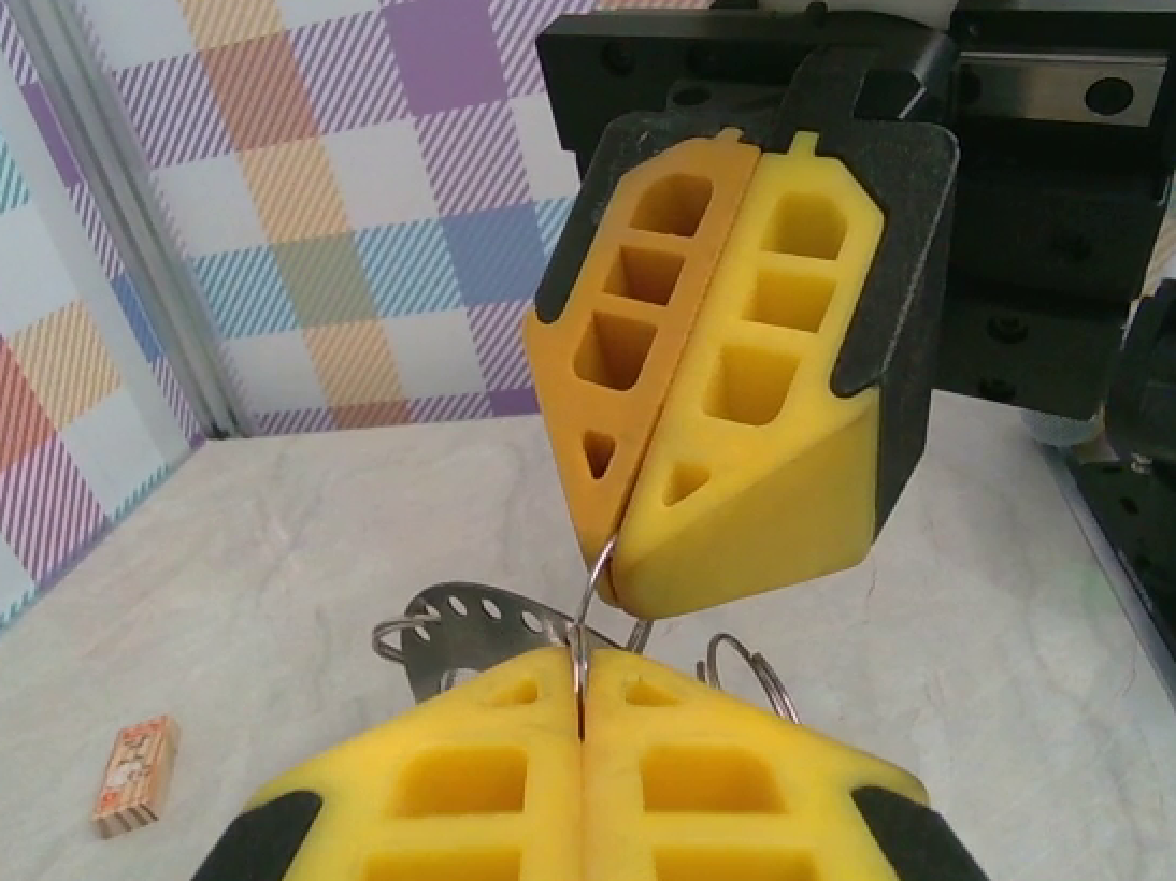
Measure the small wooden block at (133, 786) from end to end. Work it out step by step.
Actual size ≈ 6.1 cm
Endpoints: (122, 833), (151, 718)
Apparent size = sqrt((151 - 122)^2 + (833 - 718)^2) = 119 px
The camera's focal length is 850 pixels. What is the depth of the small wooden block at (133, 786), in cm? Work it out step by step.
Depth = focal length * actual size / apparent size = 850 * 6.1 / 119 = 43.6 cm
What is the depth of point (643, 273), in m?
0.119
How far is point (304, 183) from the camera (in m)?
0.766
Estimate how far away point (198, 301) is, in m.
0.843
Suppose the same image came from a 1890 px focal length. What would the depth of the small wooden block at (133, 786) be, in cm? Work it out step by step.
Depth = focal length * actual size / apparent size = 1890 * 6.1 / 119 = 96.9 cm
